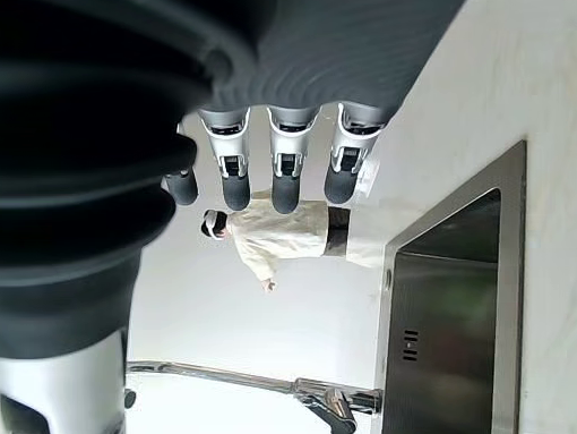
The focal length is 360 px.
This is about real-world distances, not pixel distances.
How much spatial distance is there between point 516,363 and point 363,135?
0.165 meters

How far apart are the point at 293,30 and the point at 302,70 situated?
12 mm

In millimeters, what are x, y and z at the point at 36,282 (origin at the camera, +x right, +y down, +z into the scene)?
(-36, 9, 47)

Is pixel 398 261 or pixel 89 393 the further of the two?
pixel 398 261

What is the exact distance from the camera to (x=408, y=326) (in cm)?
52.5

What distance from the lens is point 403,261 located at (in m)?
0.534

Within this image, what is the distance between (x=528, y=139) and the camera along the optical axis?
9.26 inches

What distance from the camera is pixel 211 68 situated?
67 mm

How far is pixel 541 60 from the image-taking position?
0.775 ft

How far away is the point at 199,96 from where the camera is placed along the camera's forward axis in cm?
6.8

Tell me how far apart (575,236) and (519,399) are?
0.300ft

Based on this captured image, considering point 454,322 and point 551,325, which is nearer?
point 551,325

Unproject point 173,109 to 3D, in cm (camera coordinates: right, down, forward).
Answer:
(-2.0, -1.9, 6.2)

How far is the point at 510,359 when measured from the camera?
8.34 inches

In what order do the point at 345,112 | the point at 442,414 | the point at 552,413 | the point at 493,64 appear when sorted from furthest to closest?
the point at 442,414, the point at 493,64, the point at 552,413, the point at 345,112

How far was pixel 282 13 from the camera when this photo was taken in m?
0.068

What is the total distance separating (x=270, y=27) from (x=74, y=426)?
0.082 meters

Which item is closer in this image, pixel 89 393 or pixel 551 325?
pixel 89 393

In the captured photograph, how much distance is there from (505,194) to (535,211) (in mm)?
37

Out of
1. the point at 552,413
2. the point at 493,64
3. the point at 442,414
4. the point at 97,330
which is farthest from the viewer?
the point at 442,414

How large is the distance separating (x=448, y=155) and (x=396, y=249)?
18.9 centimetres

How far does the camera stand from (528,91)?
0.805 ft

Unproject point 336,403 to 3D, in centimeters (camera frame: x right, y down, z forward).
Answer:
(7.4, 28.6, 53.3)
